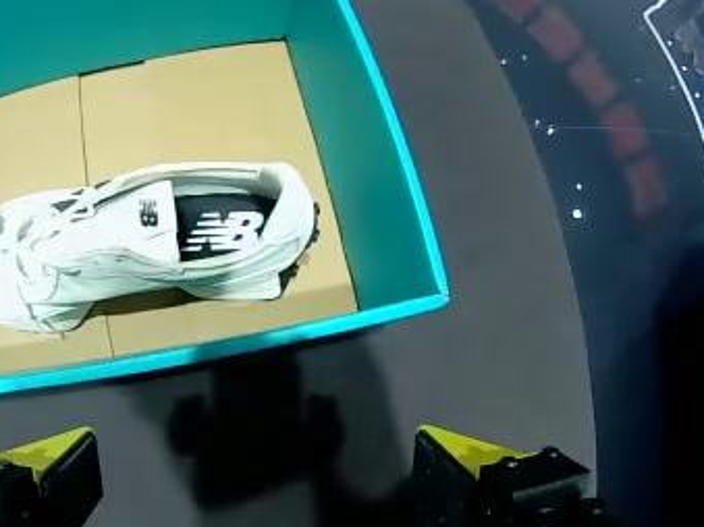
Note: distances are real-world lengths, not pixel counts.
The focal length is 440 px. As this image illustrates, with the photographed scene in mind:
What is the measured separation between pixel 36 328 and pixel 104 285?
0.318 feet

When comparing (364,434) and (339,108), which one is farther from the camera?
(364,434)

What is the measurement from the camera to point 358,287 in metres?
0.37

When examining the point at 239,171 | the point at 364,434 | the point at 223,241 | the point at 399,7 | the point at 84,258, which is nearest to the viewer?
the point at 84,258

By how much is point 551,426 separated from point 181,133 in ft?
1.59

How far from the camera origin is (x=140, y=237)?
0.24m

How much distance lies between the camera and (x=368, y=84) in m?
0.28

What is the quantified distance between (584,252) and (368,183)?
1.183 feet

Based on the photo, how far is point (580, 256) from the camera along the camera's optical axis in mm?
514

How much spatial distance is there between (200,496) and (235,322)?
152 mm

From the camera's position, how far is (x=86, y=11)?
27.0 cm

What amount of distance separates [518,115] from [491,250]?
0.19 m

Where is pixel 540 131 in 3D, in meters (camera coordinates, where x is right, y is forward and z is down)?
(0.253, 0.522, -0.169)

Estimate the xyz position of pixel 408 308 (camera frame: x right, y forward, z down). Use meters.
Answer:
(0.032, 0.245, 0.024)

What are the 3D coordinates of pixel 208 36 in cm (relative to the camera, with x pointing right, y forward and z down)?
(-12.6, 36.4, -21.9)

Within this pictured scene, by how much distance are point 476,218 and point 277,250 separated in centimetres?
25.4

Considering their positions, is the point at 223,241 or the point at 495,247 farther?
the point at 495,247

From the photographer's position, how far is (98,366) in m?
0.19

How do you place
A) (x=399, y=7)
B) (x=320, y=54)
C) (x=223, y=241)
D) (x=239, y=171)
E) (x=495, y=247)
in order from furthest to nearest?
1. (x=399, y=7)
2. (x=495, y=247)
3. (x=320, y=54)
4. (x=223, y=241)
5. (x=239, y=171)

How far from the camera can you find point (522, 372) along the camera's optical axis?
432mm

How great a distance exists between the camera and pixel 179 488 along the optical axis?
12.10 inches

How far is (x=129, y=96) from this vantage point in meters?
0.35

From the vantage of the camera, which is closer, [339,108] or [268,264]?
[268,264]
